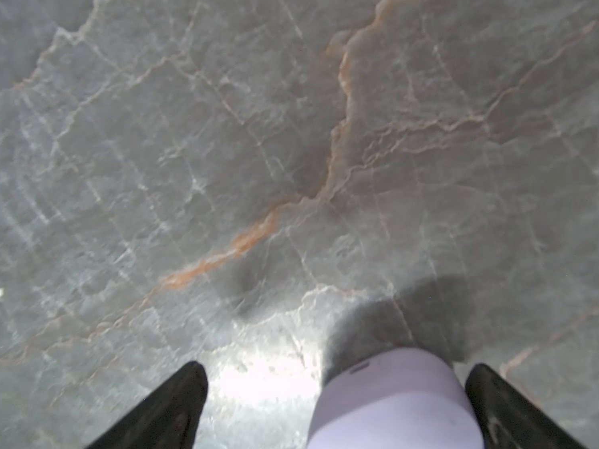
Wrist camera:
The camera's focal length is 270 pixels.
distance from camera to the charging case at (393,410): 8 centimetres
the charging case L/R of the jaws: right
